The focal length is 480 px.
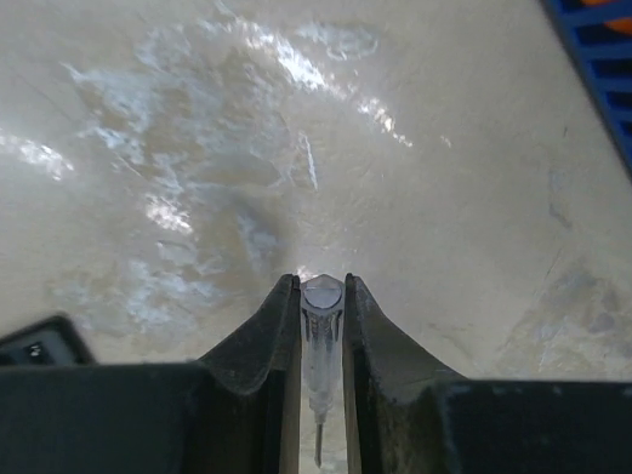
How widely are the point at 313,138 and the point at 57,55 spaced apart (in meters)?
0.098

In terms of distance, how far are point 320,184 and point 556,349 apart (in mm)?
158

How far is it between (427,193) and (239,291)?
3.67 inches

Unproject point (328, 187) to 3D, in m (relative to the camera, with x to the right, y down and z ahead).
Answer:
(0.005, -0.021, 0.202)

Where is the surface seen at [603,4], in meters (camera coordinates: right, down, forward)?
(0.098, -0.080, 0.157)

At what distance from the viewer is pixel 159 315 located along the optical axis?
0.680ft

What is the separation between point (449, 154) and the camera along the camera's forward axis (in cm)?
20.6

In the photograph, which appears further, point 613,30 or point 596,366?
point 596,366

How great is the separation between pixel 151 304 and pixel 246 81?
3.98 inches

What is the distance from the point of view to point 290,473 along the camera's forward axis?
0.101 meters

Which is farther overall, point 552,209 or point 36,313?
point 552,209

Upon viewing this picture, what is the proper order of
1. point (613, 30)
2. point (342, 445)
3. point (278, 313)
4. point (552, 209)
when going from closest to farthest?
1. point (278, 313)
2. point (613, 30)
3. point (552, 209)
4. point (342, 445)

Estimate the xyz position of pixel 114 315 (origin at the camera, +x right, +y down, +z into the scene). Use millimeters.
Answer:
(-85, 33, 204)

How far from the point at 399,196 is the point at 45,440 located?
7.39 inches

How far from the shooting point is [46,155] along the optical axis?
0.180m

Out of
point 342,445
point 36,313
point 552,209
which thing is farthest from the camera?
point 342,445

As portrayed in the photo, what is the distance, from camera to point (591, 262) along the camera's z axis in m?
0.237

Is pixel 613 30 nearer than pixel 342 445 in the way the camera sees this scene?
Yes

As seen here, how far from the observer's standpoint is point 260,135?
0.626ft

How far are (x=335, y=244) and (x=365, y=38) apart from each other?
0.086 metres

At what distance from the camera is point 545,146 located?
21.3 cm

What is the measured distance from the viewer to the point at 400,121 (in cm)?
19.9

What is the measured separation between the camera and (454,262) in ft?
0.733
